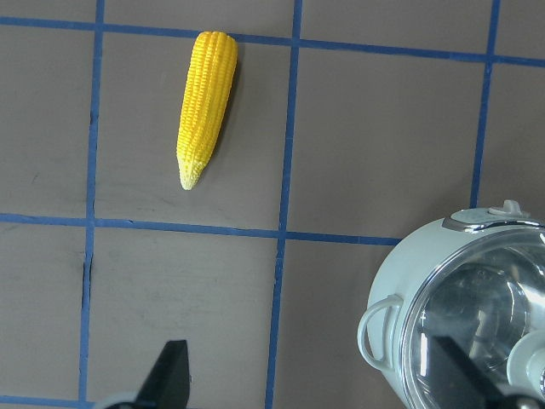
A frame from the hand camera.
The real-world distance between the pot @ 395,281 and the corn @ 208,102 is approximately 28.3 cm.
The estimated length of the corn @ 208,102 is 18.5 cm.
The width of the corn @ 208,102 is 5.0 cm.
